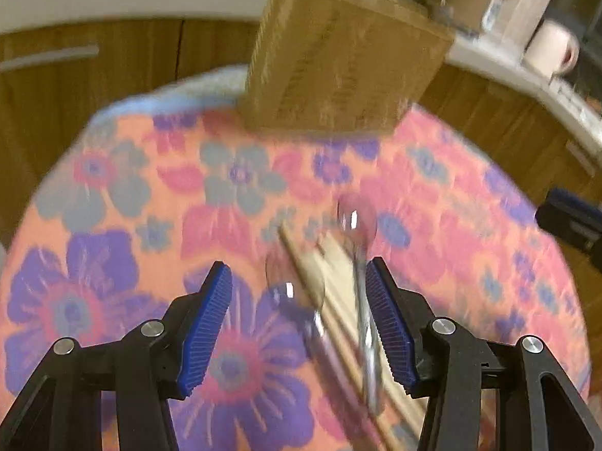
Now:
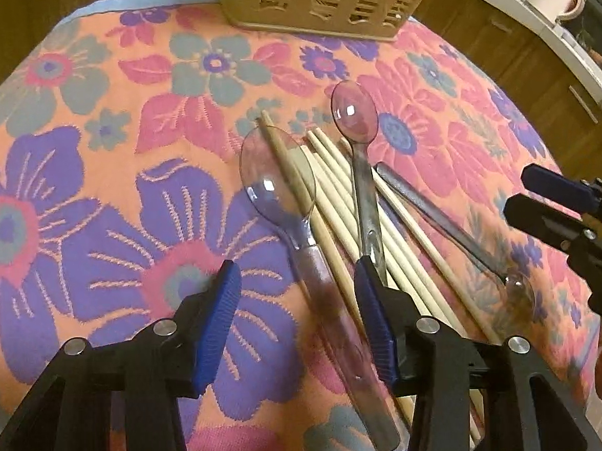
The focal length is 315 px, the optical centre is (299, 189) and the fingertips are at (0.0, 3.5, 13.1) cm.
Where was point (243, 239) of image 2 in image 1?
[270, 329]
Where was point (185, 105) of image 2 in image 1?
[218, 215]
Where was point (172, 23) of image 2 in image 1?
[199, 130]
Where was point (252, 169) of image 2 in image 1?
[275, 272]
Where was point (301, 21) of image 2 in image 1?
[312, 126]
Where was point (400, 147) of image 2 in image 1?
[396, 242]
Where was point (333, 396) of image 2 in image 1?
[337, 442]
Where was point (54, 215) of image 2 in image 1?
[115, 302]
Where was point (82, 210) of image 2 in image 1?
[139, 301]
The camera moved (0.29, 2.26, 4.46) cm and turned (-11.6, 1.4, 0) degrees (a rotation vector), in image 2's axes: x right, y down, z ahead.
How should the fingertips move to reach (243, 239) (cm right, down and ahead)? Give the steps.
Same point in image 1: (270, 329)
Lens distortion: too large to triangulate
Depth by eye ≈ 13.9 cm
Right of the camera = (x - centre x) × depth / focal length = (243 - 299) × 13.9 / 315 = -2.5 cm
Down from the camera = (y - centre y) × depth / focal length = (239 - 189) × 13.9 / 315 = 2.2 cm
Offset = (right, down, depth) - fingertips = (-2.5, 2.2, 13.9) - (0.0, 3.5, 13.1) = (-2.5, -1.3, 0.8) cm
Would the fingertips close on that exact spot? maybe
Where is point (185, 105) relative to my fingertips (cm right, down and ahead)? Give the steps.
Same point in image 1: (218, 215)
Lens distortion: too large to triangulate
Depth by eye ≈ 16.7 cm
Right of the camera ≈ -6.5 cm
Down from the camera ≈ -4.8 cm
Offset = (right, down, depth) - fingertips = (-6.5, -4.8, 16.7) - (0.0, 3.5, 13.1) = (-6.5, -8.3, 3.6) cm
Would the fingertips close on that exact spot? no
